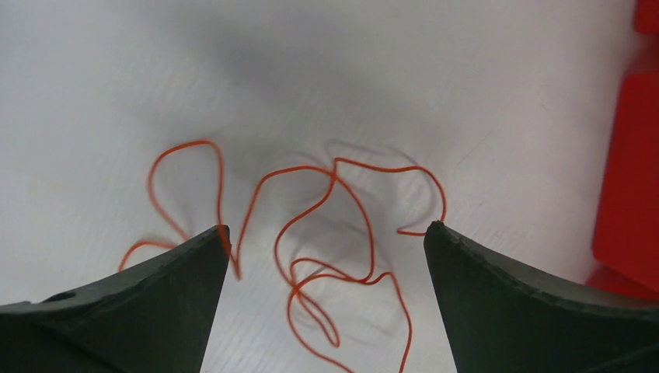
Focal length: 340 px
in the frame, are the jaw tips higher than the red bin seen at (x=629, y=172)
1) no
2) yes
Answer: 1) no
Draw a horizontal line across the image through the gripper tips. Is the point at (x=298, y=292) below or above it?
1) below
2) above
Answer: 1) below
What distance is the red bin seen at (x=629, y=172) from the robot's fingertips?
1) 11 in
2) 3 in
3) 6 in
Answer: 3) 6 in
